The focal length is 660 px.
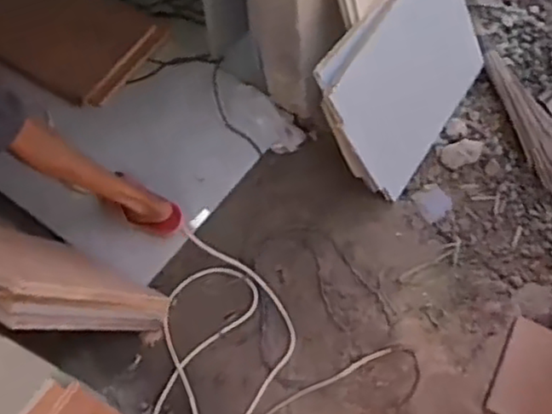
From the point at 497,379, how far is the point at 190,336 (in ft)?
2.182

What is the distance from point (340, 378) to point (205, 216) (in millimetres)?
474

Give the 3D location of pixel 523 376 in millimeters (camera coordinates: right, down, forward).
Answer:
(511, 349, 1346)

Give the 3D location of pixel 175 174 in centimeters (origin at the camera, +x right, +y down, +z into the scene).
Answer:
(-24.2, -8.0, 162.1)

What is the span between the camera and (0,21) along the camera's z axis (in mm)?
1812

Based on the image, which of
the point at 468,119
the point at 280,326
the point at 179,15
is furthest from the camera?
the point at 179,15

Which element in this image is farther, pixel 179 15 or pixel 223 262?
pixel 179 15

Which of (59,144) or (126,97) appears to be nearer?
(59,144)

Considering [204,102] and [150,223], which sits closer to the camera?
[150,223]

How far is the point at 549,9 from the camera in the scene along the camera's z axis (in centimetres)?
172.9

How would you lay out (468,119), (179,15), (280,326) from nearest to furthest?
(280,326) < (468,119) < (179,15)

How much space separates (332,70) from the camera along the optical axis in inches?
52.69

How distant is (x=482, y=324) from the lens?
1.421 m

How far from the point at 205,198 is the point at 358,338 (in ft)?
1.585

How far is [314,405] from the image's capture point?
141.3 centimetres

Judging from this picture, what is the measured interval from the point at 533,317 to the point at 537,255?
6.29 inches

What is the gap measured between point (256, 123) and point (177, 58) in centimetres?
32.0

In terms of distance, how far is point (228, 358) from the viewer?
1.434 meters

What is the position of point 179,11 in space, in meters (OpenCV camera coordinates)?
(-0.272, -0.552, 1.869)

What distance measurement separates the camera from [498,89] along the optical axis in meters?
1.616

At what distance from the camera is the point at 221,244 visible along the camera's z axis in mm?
1548

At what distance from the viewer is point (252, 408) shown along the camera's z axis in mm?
1410

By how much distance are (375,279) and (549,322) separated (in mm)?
390
